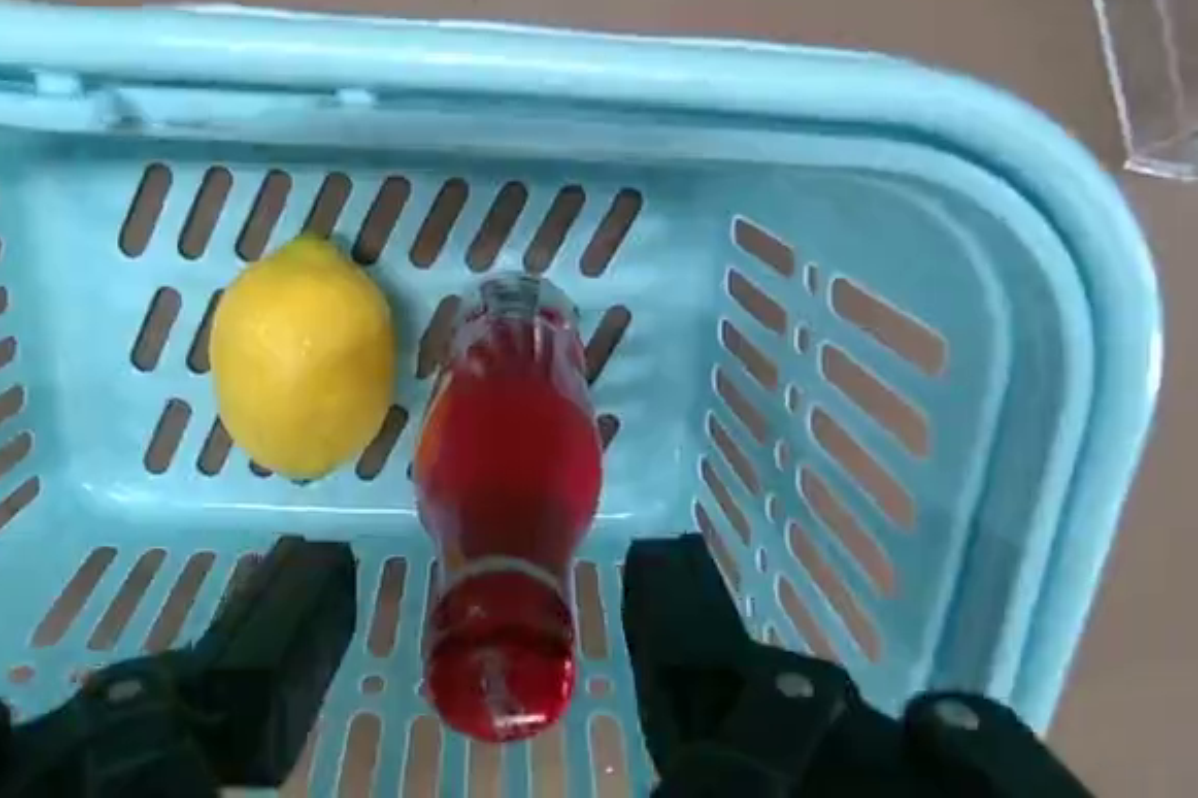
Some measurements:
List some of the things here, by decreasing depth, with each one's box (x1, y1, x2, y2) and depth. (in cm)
- yellow lemon: [210, 235, 394, 478]; 25.7 cm
- red bottle: [414, 274, 602, 742]; 18.8 cm

